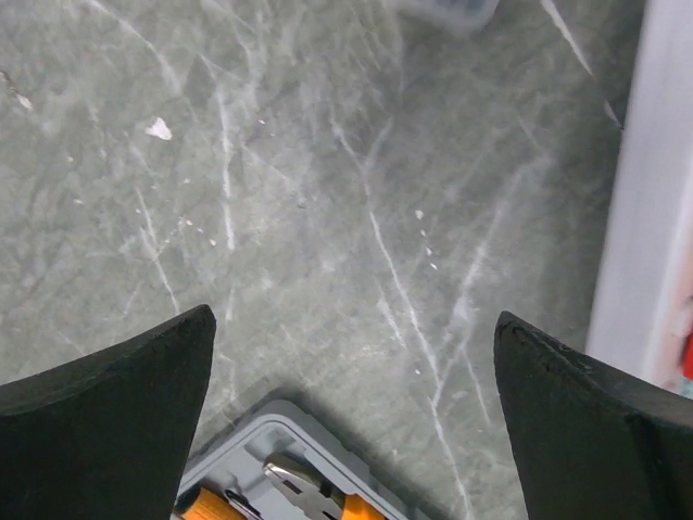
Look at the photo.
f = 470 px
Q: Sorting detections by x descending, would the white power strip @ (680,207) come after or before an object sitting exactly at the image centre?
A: before
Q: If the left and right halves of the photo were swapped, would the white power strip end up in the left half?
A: yes
